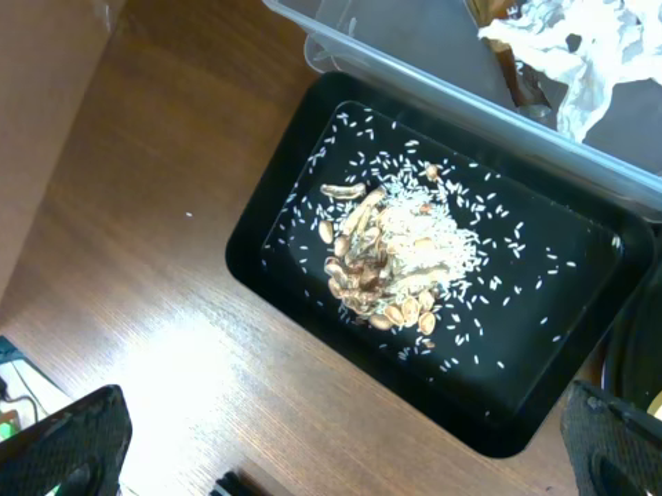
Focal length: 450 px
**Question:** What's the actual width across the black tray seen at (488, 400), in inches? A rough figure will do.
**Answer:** 8

